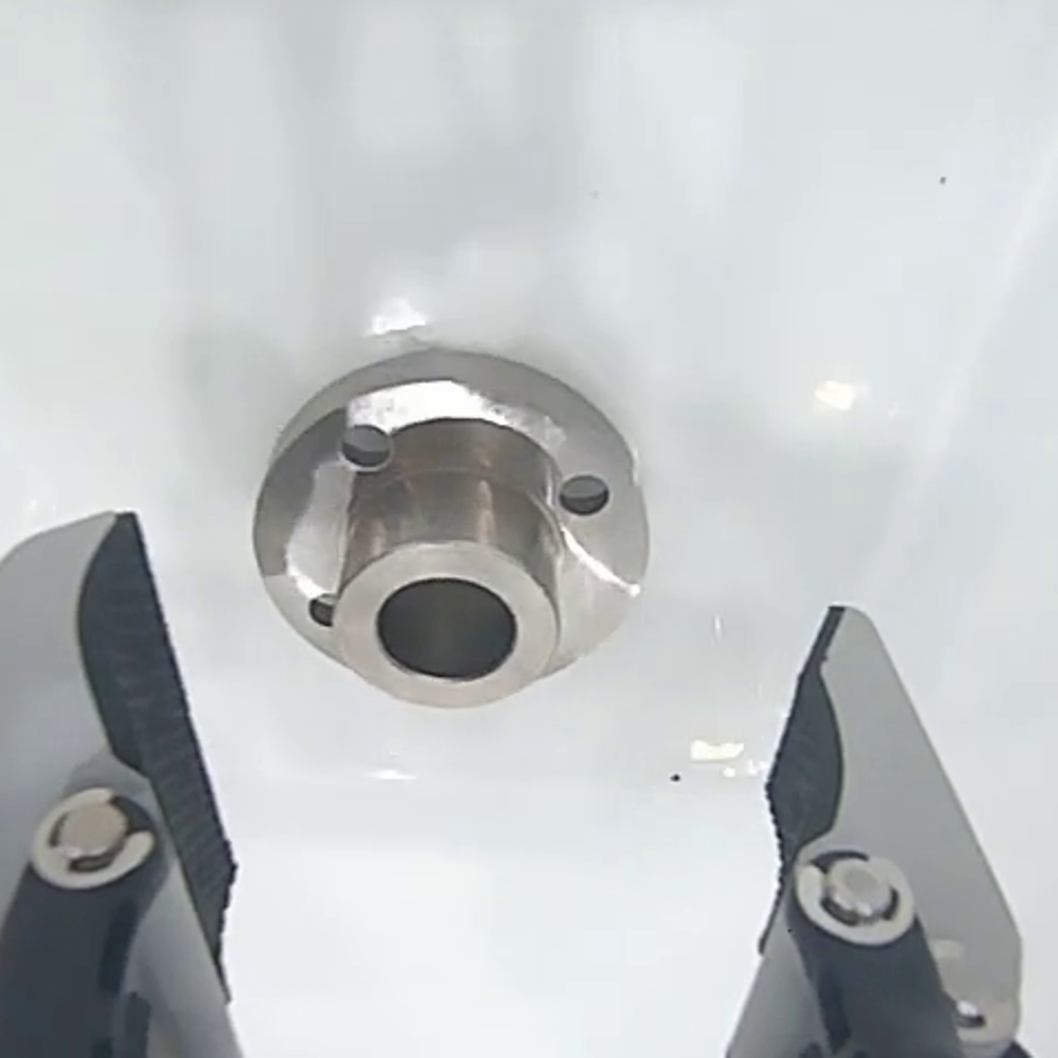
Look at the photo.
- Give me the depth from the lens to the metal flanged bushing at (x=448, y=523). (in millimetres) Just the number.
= 133
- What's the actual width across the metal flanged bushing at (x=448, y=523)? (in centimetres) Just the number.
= 5.3
